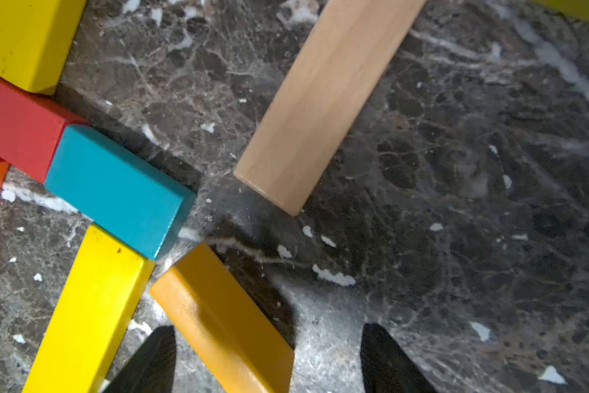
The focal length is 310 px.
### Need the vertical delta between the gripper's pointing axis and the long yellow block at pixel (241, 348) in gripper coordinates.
Down 1.6 cm.

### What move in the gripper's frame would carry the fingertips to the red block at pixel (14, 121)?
Left 11.1 cm, up 4.2 cm, forward 6.7 cm.

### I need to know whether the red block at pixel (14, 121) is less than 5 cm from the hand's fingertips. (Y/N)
N.

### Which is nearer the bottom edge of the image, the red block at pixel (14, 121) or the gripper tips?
The gripper tips.

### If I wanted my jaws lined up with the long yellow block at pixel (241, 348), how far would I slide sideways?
Left 0.8 cm.

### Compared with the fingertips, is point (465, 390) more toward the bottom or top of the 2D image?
Bottom.

